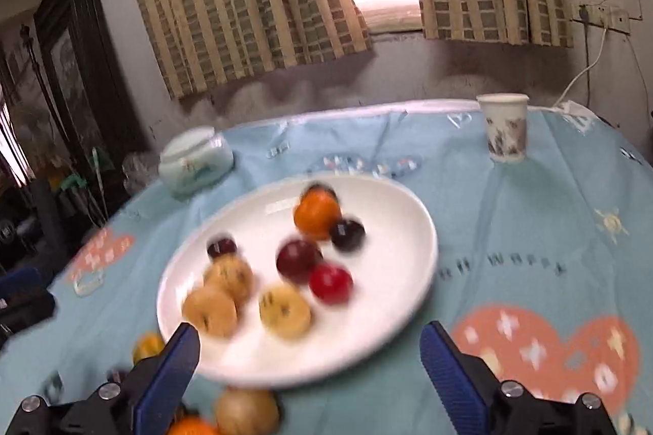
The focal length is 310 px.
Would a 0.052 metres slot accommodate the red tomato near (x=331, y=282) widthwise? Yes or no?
yes
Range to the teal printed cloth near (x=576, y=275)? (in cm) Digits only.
18.5
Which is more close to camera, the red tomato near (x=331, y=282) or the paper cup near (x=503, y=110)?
red tomato
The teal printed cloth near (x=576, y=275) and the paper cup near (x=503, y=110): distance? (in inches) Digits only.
8.6
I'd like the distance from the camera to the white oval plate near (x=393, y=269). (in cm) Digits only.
25.2
